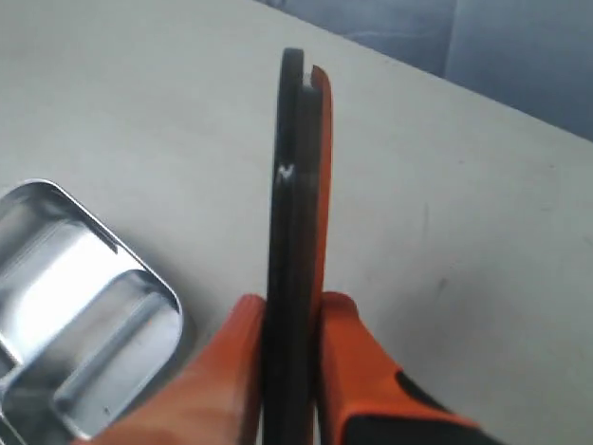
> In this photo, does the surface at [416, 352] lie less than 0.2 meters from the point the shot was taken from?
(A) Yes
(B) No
B
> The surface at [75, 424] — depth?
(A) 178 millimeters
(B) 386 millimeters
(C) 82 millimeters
B
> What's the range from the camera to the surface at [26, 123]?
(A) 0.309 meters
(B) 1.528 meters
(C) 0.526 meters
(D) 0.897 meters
C
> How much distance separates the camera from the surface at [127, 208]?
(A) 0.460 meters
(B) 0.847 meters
A
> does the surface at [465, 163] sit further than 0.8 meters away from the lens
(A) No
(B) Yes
A
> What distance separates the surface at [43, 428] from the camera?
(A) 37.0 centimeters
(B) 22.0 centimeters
A
